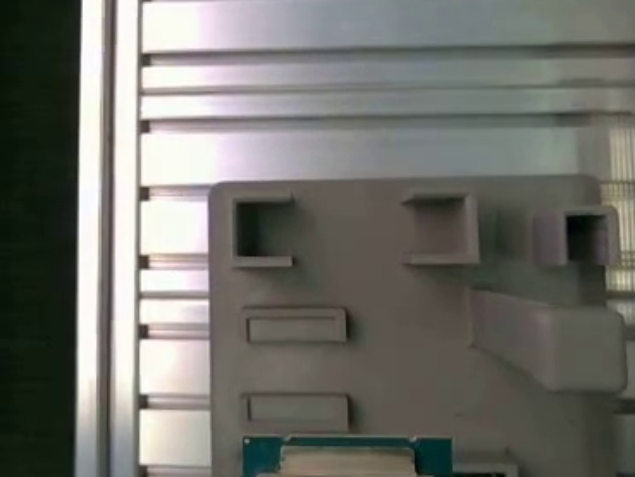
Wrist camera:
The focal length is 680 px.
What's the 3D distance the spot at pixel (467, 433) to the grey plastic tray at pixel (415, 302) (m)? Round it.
0.08 metres
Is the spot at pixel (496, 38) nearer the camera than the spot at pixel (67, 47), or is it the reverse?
the spot at pixel (496, 38)
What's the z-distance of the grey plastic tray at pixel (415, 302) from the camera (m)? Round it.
0.39 metres
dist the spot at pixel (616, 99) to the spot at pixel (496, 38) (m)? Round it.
0.08 metres
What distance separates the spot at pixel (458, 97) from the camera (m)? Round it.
0.39 metres
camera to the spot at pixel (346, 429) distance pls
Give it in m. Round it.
0.37 metres
